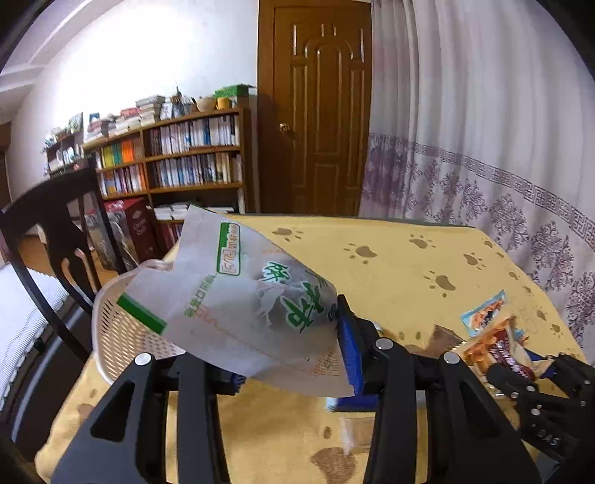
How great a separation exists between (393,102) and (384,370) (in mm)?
1434

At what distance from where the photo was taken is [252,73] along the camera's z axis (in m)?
1.297

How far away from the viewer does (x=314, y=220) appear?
0.540 meters

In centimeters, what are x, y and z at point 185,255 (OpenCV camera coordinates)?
(-4.0, 0.4, 7.6)

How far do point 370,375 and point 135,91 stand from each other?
2274 millimetres

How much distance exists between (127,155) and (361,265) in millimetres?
1987

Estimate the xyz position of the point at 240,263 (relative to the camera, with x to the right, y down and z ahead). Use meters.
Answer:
(-0.021, 0.007, 0.084)

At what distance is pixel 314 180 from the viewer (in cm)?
169.5

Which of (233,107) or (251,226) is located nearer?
(251,226)

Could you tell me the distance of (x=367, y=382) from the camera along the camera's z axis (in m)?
0.062

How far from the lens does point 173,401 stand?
17.2cm

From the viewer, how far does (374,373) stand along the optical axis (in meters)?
0.066

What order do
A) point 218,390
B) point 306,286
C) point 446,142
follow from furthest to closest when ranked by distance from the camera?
point 446,142, point 306,286, point 218,390

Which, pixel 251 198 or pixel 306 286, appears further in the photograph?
pixel 251 198

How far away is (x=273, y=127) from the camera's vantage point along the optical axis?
1499 mm

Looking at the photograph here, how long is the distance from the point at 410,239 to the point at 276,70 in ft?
4.989

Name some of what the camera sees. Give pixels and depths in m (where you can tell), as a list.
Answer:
- dark chair [67,231]
- white plastic basket [123,335]: 0.197 m

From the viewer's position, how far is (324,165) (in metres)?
1.638
